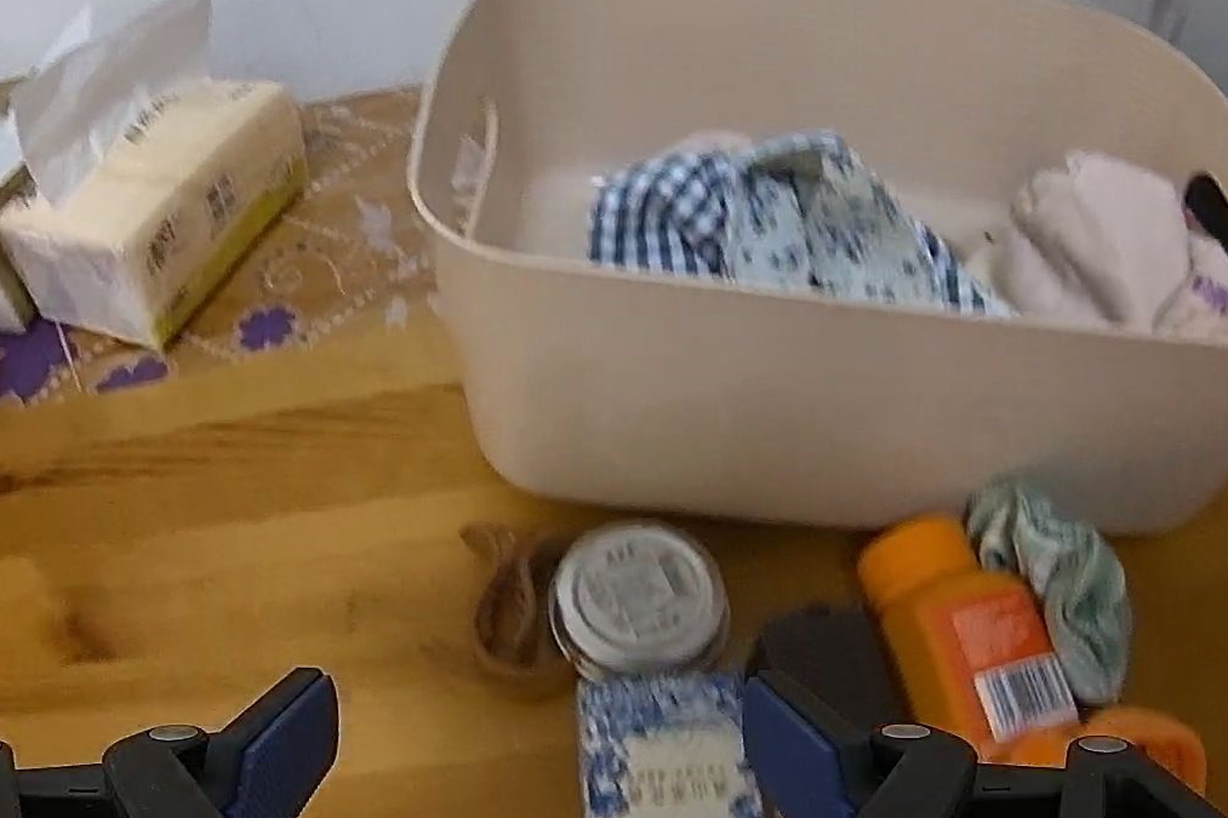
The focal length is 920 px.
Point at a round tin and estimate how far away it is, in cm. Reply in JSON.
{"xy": [640, 605], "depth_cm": 26.1}
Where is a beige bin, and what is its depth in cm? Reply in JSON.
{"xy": [847, 417], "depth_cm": 22.6}
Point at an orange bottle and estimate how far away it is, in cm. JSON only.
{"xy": [982, 647], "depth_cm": 21.3}
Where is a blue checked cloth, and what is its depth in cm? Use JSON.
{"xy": [775, 223], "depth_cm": 22.2}
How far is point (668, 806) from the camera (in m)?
0.224
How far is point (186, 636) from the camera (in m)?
0.285
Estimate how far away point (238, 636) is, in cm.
28.4
